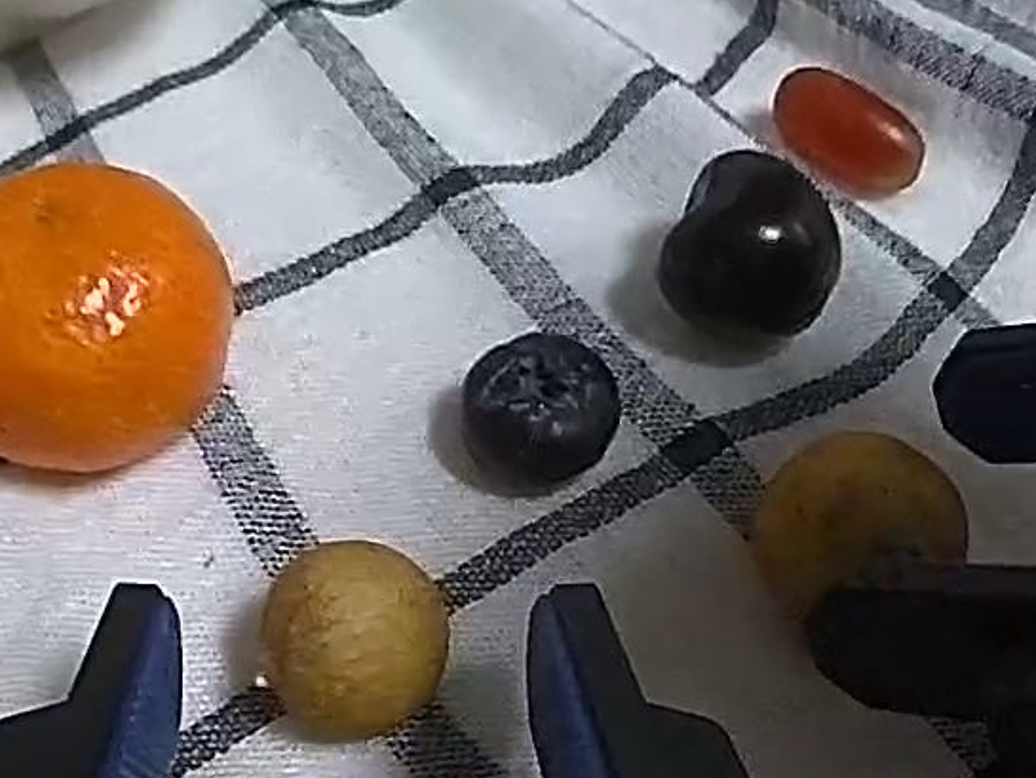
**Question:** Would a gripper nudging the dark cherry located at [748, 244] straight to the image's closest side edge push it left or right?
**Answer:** Right

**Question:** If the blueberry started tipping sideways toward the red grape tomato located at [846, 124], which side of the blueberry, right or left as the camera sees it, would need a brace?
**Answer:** Right

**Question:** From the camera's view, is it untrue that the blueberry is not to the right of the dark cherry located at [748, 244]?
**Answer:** No

